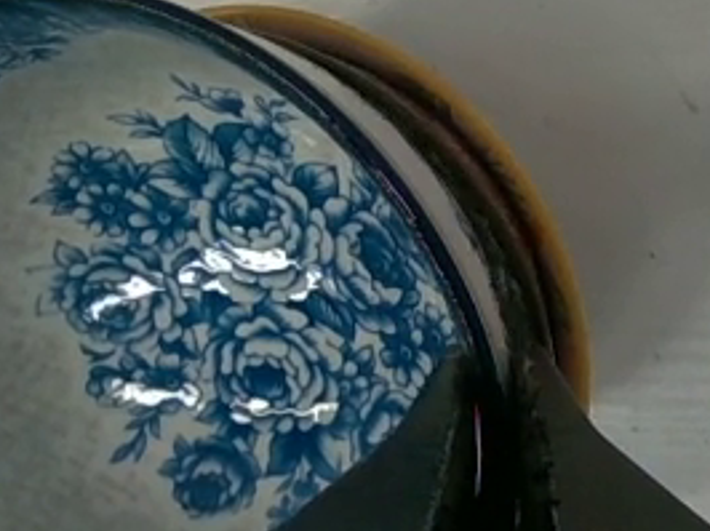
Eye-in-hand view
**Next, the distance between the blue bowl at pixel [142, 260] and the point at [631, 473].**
It comes to 12.5 centimetres.

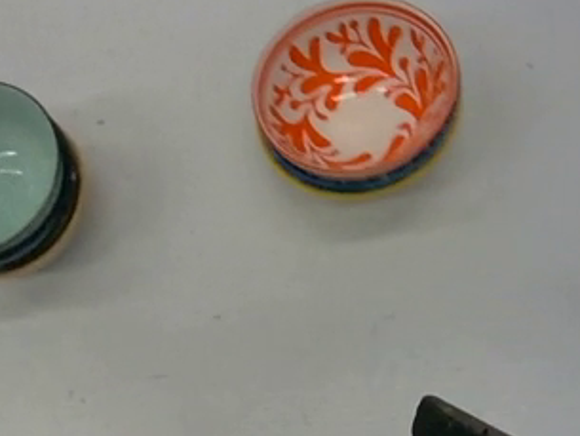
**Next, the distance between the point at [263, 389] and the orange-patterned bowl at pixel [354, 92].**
It comes to 19.4 centimetres.

